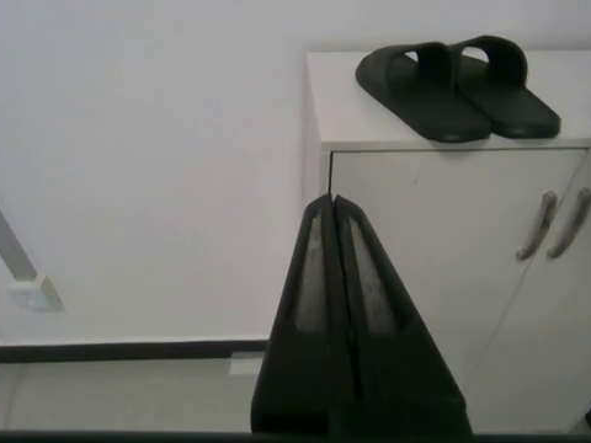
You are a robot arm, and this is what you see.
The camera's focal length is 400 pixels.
farther from camera: pixel x=416, y=107 than pixel x=101, y=117? Write 1 for yes and 0 for no.

0

Estimate depth: pixel x=126, y=171. Measure in mm. No need to be exact.

575

Is it pixel x=467, y=101 or pixel x=169, y=374 that's farther from the camera?

pixel x=169, y=374

the depth at pixel x=418, y=219 in mm? No need to be exact.

351

